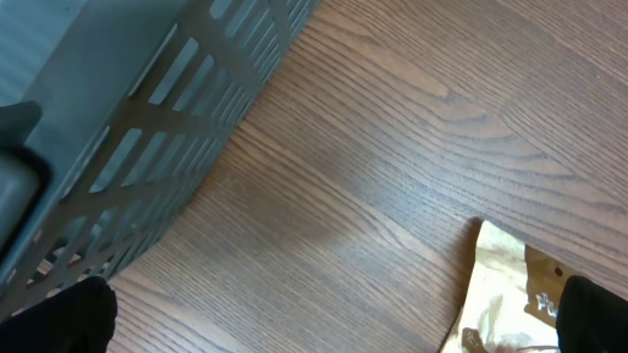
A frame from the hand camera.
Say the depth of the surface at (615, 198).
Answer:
The surface at (615, 198) sits about 33 centimetres away.
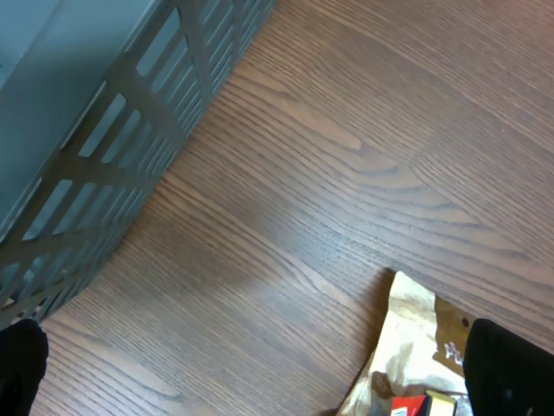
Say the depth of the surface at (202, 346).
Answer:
The surface at (202, 346) sits about 34 centimetres away.
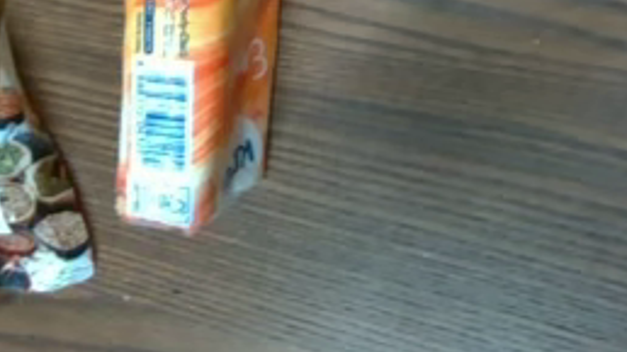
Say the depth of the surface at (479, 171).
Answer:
The surface at (479, 171) sits about 23 centimetres away.
